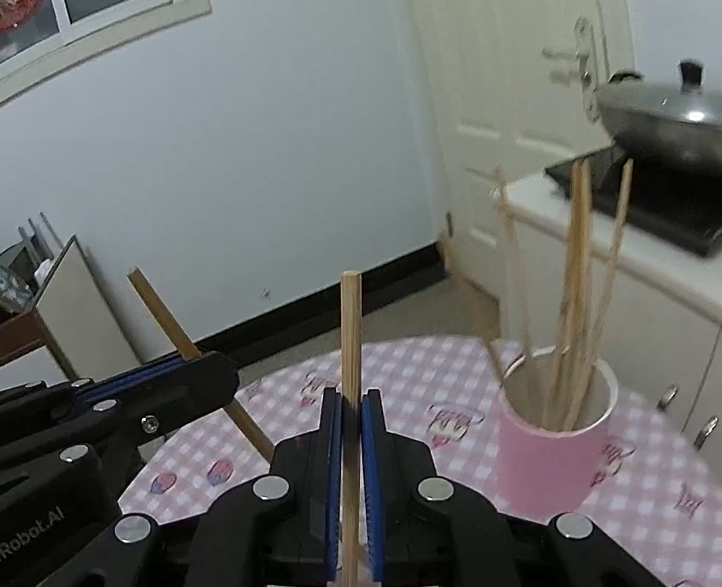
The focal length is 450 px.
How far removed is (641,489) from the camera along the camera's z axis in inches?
10.98

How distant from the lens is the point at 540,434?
0.240 meters

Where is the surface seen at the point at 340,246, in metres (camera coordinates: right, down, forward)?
(-0.083, -0.186, 1.770)

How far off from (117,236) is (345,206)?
866mm

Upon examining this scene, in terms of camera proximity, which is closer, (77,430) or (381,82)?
(77,430)

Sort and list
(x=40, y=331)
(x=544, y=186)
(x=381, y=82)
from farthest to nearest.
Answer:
1. (x=381, y=82)
2. (x=40, y=331)
3. (x=544, y=186)

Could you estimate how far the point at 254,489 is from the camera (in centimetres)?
7.7

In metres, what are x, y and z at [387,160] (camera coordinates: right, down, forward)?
(0.105, -0.514, 1.681)

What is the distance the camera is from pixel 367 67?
148.8 centimetres

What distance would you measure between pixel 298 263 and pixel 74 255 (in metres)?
0.846

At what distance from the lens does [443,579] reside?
66 millimetres

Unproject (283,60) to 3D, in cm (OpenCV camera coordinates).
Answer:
(-26.3, -80.3, 137.7)

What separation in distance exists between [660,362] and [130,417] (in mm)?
529

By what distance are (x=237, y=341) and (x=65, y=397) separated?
5.555ft

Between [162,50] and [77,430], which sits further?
[162,50]

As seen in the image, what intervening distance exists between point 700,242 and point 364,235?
146.4cm

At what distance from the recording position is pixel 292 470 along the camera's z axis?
87 mm

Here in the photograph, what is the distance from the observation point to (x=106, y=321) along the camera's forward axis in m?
1.327

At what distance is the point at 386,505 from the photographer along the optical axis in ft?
0.253

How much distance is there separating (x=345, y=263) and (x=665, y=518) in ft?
5.308

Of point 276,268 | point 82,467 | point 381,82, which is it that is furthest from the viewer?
point 276,268

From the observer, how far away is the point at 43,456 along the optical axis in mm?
72

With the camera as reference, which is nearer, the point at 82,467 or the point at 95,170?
the point at 82,467
